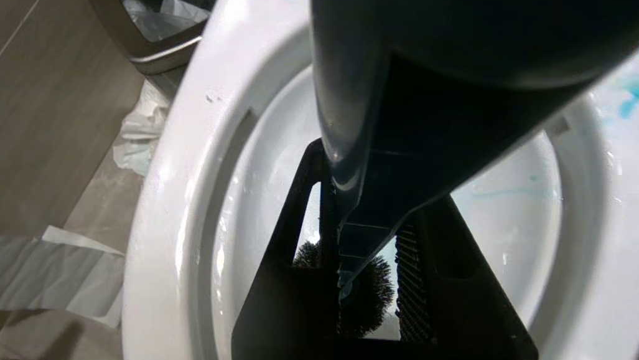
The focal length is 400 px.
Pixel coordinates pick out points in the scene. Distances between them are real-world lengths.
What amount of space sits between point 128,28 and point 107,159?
0.360 m

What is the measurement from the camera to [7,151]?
0.546m

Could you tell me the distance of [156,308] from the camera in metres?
0.266

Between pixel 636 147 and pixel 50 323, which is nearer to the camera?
pixel 636 147

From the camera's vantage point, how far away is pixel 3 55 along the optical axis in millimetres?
486

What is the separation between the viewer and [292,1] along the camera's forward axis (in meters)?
0.309

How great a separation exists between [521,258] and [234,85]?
287mm

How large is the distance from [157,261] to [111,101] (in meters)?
0.535

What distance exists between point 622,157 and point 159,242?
331mm

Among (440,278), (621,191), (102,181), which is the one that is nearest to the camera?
(440,278)

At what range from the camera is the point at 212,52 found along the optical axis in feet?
0.995

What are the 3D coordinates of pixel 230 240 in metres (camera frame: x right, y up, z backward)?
(-0.077, -0.051, -0.348)

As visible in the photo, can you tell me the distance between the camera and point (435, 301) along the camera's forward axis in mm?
76

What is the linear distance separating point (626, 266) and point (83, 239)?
2.577 ft

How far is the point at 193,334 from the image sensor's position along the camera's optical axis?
273mm

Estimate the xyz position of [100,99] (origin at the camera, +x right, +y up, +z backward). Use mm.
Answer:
(-369, 136, -671)

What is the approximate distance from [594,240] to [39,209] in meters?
0.743

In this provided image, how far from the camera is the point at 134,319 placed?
0.864 feet

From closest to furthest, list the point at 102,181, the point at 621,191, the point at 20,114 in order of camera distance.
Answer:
the point at 621,191 < the point at 20,114 < the point at 102,181

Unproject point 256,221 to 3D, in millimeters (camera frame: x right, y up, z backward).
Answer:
(-59, -38, -373)

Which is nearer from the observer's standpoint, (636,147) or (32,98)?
(636,147)

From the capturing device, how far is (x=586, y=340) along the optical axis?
0.261 metres

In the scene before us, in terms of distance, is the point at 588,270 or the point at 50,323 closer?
the point at 588,270
